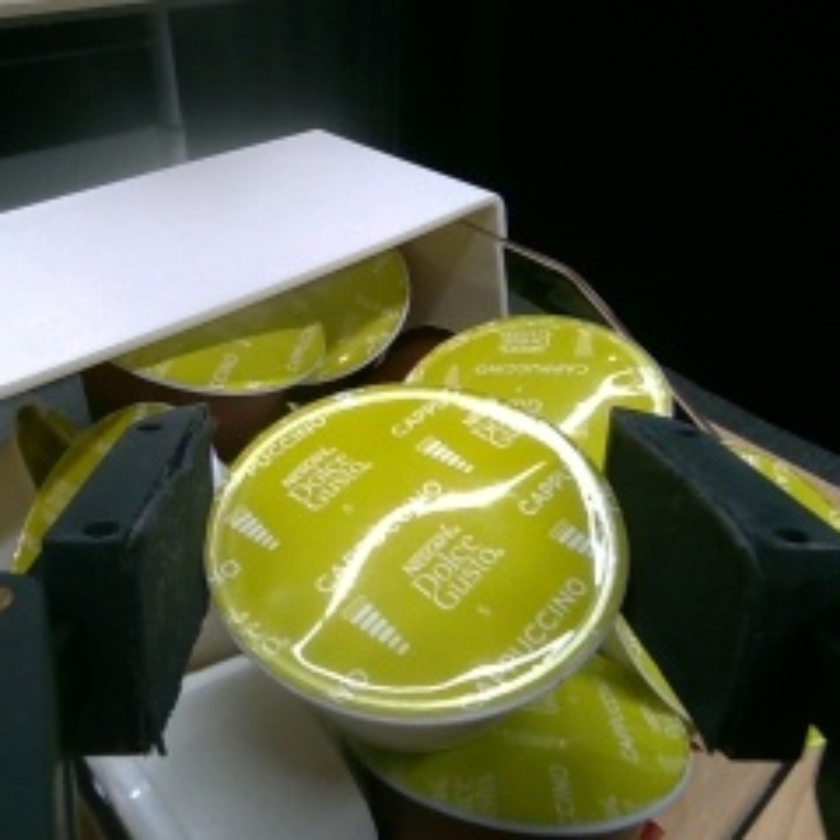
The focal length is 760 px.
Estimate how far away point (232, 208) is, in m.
0.164
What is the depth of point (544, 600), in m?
0.080
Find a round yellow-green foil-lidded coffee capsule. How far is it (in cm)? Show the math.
Pixel: (474, 526)
Edge pixels: (240, 642), (591, 467)
Apparent size = sqrt((591 - 240)^2 + (642 - 467)^2) = 392 px
Actual size ≈ 4.5 cm
Depth = focal length * actual size / apparent size = 760 * 4.5 / 392 = 8.7 cm
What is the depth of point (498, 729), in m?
0.108
